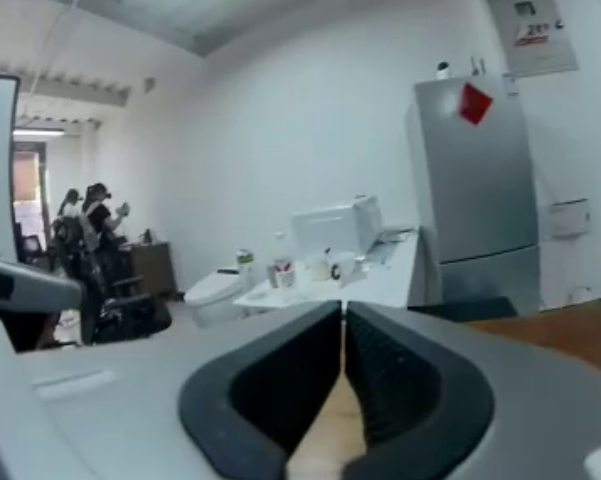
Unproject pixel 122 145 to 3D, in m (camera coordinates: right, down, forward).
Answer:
(-2.823, -1.306, 3.453)

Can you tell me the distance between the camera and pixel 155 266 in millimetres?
3132

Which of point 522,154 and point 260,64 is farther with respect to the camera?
point 260,64

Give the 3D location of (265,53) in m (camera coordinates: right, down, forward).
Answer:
(-0.388, -1.690, 1.956)

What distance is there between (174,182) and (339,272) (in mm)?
2664

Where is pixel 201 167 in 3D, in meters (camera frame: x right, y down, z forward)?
(-1.077, -0.732, 2.601)

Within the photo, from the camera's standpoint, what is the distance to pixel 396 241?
4.400 feet

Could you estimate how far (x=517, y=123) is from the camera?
33.06 inches

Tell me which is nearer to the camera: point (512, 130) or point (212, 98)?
point (512, 130)

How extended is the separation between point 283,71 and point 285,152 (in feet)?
2.39

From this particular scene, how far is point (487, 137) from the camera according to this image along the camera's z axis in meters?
0.90

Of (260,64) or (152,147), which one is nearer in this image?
(260,64)

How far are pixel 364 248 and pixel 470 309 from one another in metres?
0.58

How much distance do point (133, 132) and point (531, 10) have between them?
4624mm

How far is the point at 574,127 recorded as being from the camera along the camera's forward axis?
0.89 metres

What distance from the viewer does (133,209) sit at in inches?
136.77

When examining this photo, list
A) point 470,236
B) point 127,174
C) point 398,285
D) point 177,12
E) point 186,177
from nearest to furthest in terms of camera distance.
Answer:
point 398,285 < point 470,236 < point 177,12 < point 186,177 < point 127,174

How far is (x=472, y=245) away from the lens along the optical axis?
3.461ft

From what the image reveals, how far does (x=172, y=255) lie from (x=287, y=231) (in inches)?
69.85

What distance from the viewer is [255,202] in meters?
2.33

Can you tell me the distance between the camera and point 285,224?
7.270 ft

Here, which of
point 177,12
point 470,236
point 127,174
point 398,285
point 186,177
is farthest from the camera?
point 127,174

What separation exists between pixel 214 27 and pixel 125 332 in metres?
2.79
